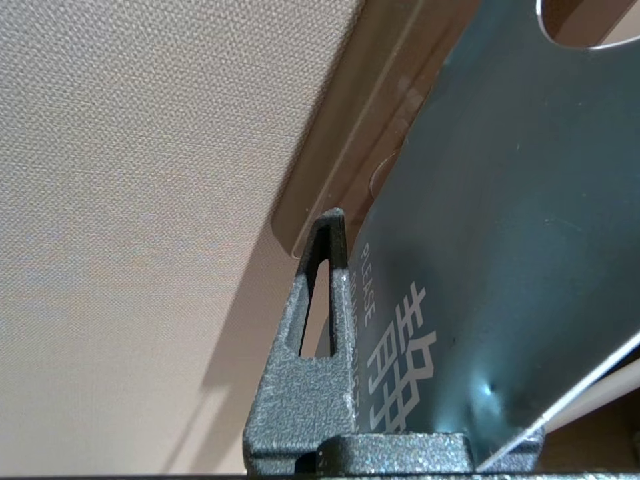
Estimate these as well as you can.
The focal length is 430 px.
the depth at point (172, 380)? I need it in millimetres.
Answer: Maybe 287 mm.
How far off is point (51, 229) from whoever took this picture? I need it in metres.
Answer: Maybe 0.168 m.
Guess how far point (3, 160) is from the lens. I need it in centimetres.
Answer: The depth is 14.3 cm.
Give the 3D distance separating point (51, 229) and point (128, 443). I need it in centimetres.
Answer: Around 25.3 cm, point to point.
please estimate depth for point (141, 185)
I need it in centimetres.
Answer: Roughly 16.4 cm from the viewpoint.
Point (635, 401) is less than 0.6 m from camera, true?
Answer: nope
